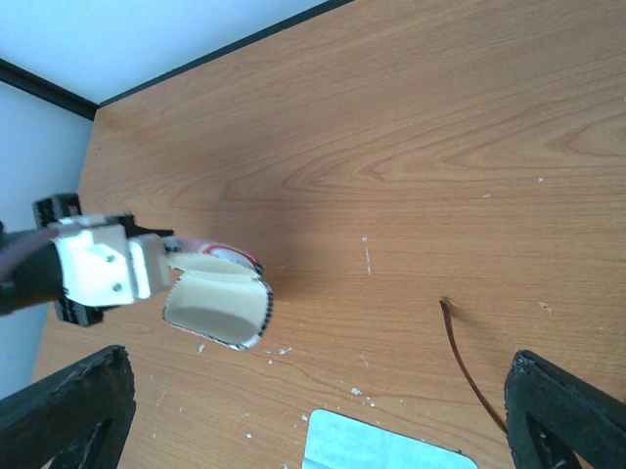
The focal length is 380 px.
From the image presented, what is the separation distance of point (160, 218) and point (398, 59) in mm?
361

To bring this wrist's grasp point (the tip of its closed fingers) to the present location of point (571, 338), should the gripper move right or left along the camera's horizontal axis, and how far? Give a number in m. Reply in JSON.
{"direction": "right", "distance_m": 0.157}

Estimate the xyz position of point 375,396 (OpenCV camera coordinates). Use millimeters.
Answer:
(48, 126, 294)

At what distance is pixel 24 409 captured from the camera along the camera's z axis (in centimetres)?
6.2

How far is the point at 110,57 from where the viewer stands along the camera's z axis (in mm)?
620

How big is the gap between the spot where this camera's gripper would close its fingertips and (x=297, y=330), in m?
0.261

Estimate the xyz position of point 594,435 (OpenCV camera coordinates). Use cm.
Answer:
(4.8, 3.5, 6.5)

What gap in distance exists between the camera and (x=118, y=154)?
2.090 feet

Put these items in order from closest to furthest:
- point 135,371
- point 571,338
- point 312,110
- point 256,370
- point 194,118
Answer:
point 571,338 < point 256,370 < point 312,110 < point 135,371 < point 194,118

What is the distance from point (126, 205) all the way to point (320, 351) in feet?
1.352

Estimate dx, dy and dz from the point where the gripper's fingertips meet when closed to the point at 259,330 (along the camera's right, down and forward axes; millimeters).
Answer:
(-43, 44, 202)

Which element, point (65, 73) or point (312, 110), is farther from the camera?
point (65, 73)

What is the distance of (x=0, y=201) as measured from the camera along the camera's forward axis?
0.674 meters

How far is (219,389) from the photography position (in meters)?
0.388

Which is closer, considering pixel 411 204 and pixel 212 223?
pixel 411 204

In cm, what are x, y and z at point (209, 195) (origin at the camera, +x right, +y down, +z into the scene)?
(-12.6, -4.5, 46.9)

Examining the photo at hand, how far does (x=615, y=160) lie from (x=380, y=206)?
162 millimetres

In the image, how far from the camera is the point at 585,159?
24.8 cm

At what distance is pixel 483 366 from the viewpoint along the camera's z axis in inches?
10.05

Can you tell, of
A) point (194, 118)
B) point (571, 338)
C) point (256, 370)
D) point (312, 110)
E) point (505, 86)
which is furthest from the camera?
point (194, 118)

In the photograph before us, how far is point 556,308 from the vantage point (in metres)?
0.239

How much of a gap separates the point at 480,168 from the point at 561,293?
10.4cm

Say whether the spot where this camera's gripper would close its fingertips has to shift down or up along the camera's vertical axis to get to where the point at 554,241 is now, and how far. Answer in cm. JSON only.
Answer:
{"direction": "up", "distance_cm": 2.7}

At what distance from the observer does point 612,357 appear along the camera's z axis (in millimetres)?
218

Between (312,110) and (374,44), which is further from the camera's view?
(312,110)

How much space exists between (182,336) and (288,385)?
162 mm

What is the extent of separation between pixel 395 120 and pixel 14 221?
2.341 ft
